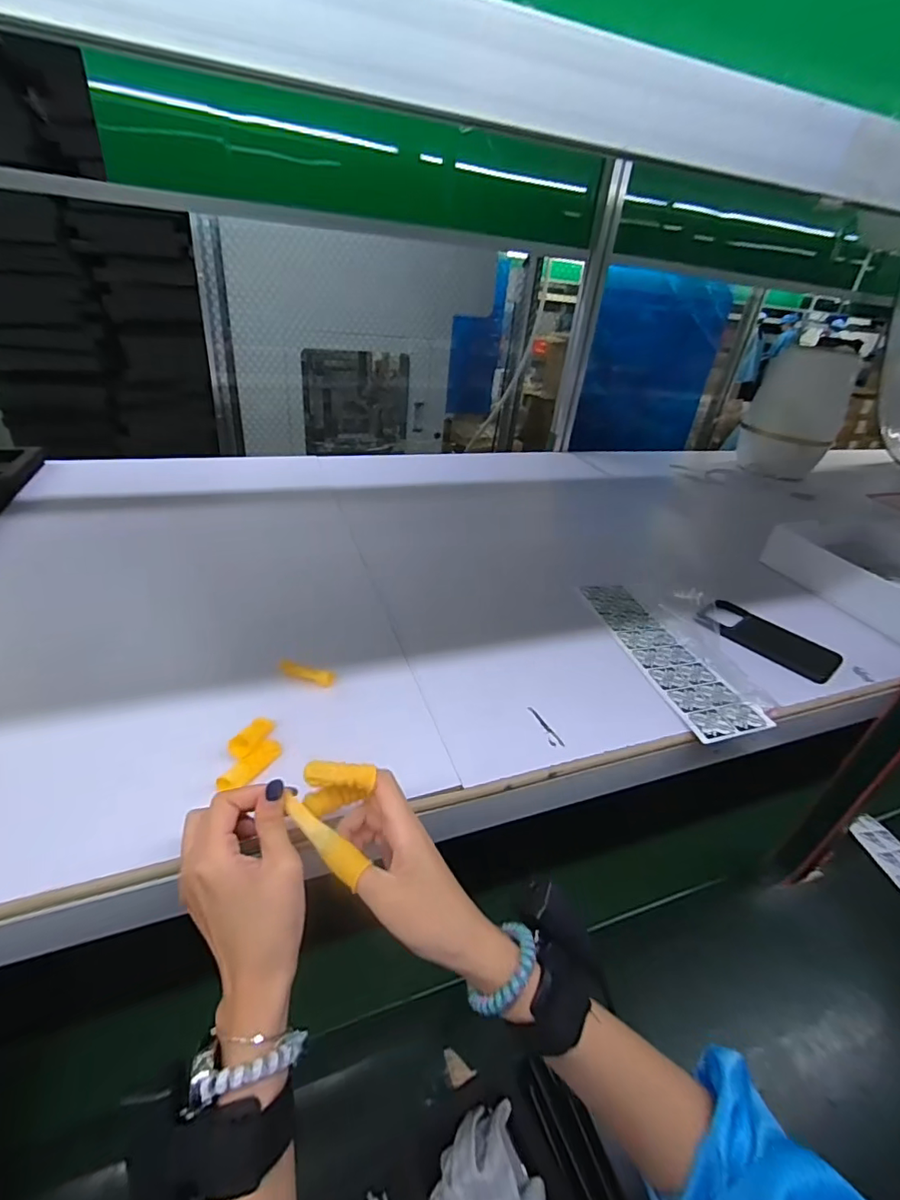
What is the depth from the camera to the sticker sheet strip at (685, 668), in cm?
64.6
